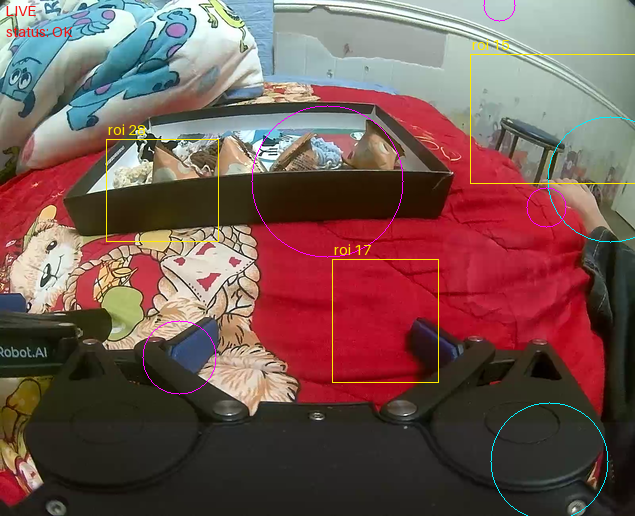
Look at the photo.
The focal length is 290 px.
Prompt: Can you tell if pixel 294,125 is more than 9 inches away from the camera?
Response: Yes.

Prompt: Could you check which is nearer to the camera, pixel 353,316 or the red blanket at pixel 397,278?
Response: pixel 353,316

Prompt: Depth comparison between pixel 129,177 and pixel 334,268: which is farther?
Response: Looks like pixel 129,177.

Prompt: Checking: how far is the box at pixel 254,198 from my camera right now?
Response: Approximately 8.0 inches.

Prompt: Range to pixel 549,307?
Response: Pixel 549,307 sits about 5.7 inches away.

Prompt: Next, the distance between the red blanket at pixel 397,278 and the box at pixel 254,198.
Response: approx 4.3 inches

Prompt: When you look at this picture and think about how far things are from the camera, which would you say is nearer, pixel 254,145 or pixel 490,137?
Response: Pixel 254,145 sits closer.

